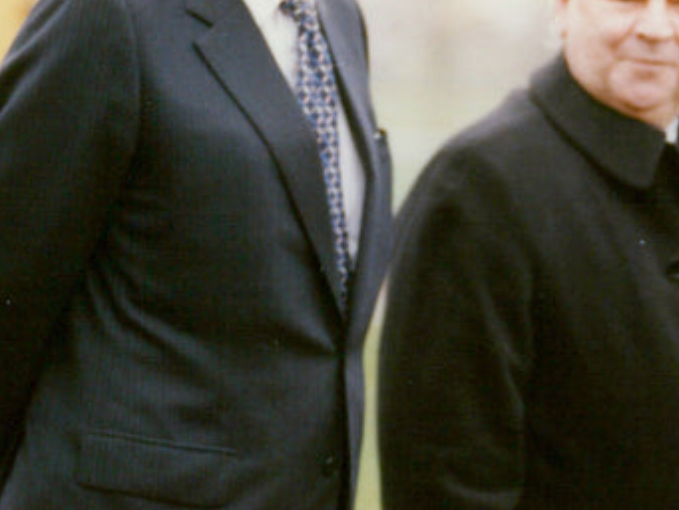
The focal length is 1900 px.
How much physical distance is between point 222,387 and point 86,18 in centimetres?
71

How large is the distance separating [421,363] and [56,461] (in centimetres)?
78

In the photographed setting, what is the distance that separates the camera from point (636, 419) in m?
3.88

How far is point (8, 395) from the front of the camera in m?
3.50

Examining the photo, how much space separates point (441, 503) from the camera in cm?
381

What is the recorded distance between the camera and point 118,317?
11.4 feet

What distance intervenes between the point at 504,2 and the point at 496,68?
0.64m

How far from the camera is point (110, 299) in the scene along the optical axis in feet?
11.4

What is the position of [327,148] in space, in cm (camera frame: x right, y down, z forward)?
(-2, -21, 367)

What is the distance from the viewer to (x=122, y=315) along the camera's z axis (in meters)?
3.48

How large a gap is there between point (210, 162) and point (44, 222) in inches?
12.2

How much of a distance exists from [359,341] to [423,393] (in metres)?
0.26

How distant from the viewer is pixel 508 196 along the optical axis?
12.8ft

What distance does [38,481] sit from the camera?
3502 mm

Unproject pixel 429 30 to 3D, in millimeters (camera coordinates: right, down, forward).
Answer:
(395, -991, 8369)

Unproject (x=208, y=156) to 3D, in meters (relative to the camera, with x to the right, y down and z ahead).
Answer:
(-0.24, -0.18, 3.45)

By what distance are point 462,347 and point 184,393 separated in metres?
0.64

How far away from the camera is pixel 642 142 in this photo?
4004 millimetres
